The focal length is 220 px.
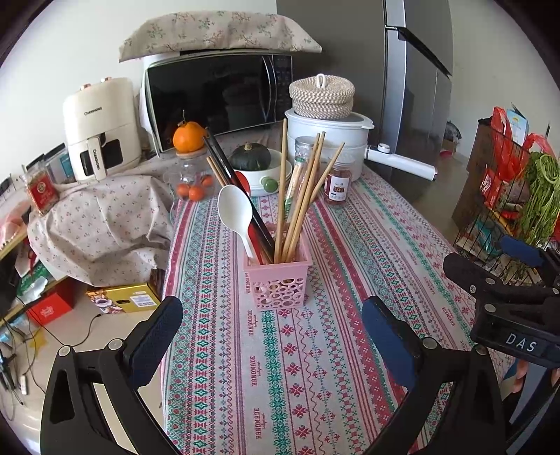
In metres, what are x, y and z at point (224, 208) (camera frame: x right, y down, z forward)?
(-0.052, -0.029, 0.223)

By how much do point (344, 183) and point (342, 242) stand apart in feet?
0.432

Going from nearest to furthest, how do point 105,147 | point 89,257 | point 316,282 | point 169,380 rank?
1. point 169,380
2. point 316,282
3. point 105,147
4. point 89,257

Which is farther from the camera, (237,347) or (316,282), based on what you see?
(316,282)

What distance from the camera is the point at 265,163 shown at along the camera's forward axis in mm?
500

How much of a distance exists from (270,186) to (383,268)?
27.9cm

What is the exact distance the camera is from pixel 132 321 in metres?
0.586

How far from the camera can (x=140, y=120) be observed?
497mm

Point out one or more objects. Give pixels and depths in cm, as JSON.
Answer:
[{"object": "pink basket", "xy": [278, 282], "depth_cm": 25.7}, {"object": "wooden chopsticks", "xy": [301, 200], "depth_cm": 26.8}, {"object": "white spoon", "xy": [235, 214], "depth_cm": 23.2}, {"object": "patterned tablecloth", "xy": [350, 245], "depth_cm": 39.6}]

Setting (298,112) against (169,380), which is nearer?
(169,380)

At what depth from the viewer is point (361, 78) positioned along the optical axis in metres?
0.543

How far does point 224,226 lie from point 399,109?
62.9 centimetres

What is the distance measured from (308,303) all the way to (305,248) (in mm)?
103

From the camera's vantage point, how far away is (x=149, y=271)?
63.0 centimetres

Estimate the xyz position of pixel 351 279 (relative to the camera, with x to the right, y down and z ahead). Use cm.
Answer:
(12.9, 7.1, 33.6)

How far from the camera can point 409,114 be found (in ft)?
1.769

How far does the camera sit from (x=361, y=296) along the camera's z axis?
308 mm

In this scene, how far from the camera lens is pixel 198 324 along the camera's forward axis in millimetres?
281
